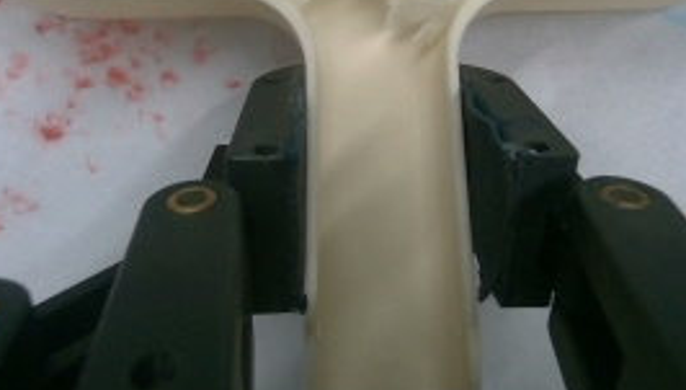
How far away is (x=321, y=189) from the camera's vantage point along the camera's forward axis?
9.9 cm

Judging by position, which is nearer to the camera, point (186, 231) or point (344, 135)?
point (186, 231)

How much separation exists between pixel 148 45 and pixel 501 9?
0.070 meters

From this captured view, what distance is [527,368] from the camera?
11.0cm

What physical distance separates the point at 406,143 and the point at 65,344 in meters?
0.061

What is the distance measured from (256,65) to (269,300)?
52 mm

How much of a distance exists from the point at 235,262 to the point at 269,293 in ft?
0.058

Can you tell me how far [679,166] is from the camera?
0.112m

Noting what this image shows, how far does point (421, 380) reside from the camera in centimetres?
9.8

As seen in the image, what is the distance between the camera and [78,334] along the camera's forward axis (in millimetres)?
65

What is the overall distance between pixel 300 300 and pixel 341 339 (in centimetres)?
2.1

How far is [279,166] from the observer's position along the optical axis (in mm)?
72

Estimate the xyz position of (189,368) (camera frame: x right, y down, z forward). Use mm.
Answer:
(-13, 15, 49)

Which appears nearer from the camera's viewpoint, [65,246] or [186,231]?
[186,231]

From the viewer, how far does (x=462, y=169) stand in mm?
90

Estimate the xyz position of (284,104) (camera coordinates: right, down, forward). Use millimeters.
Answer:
(-9, -14, 84)

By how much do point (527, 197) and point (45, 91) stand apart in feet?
0.313

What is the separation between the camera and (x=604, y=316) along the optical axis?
0.063m

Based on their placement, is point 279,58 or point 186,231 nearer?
point 186,231

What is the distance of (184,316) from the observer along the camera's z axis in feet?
0.179

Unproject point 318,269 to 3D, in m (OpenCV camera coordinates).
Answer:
(-0.004, 0.013, 0.099)
